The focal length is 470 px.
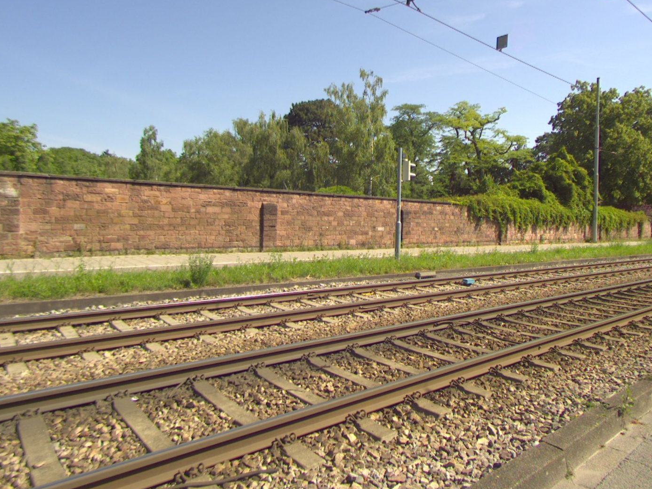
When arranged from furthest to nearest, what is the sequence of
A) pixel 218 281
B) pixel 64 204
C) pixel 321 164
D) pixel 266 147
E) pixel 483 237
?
pixel 266 147 > pixel 321 164 > pixel 483 237 > pixel 64 204 > pixel 218 281

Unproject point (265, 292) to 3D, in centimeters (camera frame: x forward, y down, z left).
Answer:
(915, 89, 116)

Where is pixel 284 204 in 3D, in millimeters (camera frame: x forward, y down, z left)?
(16461, -1372, 1447)

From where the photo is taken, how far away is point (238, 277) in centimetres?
930

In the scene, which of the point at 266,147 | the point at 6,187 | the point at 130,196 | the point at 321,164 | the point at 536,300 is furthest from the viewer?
the point at 266,147

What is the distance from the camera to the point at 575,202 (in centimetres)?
3062

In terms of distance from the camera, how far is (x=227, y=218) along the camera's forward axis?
15.2 m

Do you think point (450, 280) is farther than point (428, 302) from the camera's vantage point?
Yes

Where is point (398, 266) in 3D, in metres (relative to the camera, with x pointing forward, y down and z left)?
(12.16, 0.55, -1.90)

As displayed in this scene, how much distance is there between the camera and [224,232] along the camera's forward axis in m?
15.1

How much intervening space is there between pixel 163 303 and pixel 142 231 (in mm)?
6337

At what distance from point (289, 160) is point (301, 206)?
3394cm

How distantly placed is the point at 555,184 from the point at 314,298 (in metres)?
27.8

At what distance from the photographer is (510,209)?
2491 centimetres

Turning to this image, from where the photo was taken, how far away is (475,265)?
45.3 feet

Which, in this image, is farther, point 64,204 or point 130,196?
point 130,196

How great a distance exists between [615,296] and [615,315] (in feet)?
8.84

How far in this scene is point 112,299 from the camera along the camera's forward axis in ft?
24.9

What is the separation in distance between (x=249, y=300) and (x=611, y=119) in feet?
168

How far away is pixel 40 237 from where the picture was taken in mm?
12092

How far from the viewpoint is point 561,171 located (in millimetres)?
30777

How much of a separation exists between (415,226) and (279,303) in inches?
532

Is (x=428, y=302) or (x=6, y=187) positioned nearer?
(x=428, y=302)
